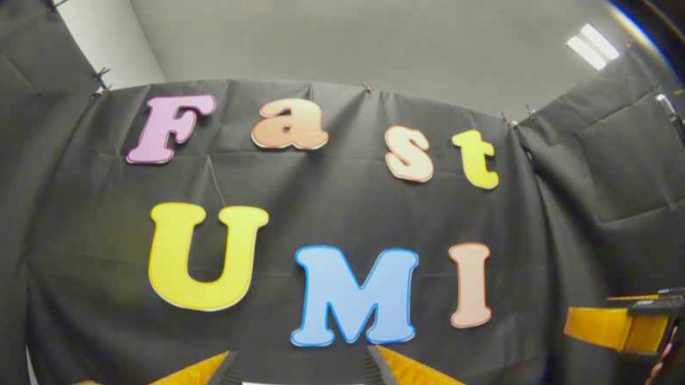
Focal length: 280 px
Q1. From where the camera is, is point 198,335 the more distant one compared to point 264,19? (yes/no)
A1. no

Q2. From where the camera is, is point 99,88 the more distant one compared to point 451,37? (yes/no)
A2. no

Q3. From where the camera is, is point 181,116 the more distant one compared to point 142,288? (yes/no)
A3. yes

Q4. how far away is point 242,87 from the camera in this shot
A4. ~1022 mm

Q5. Give the 3D distance separating point 181,116 and point 198,335.
A5. ~855 mm

Q6. Between point 451,37 and point 242,87, what's the distance?
A6. ~1784 mm

